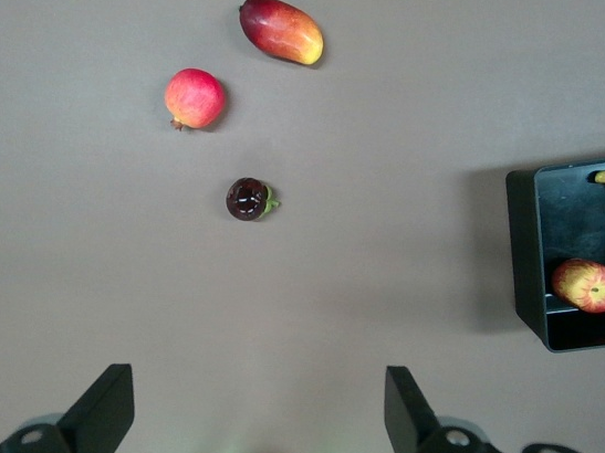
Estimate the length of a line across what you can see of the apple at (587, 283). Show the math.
Actual span ≈ 6.3 cm
Endpoints: (576, 307), (598, 263)
Apparent span = sqrt((598 - 576)^2 + (307 - 263)^2) = 49 px
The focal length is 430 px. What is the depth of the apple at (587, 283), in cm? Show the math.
Depth = focal length * actual span / apparent span = 430 * 6.3 / 49 = 55.3 cm
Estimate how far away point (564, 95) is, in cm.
59.4
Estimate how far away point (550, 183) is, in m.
0.611
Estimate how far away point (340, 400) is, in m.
0.687
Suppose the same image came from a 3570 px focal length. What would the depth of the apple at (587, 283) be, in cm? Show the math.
Depth = focal length * actual span / apparent span = 3570 * 6.3 / 49 = 459.0 cm
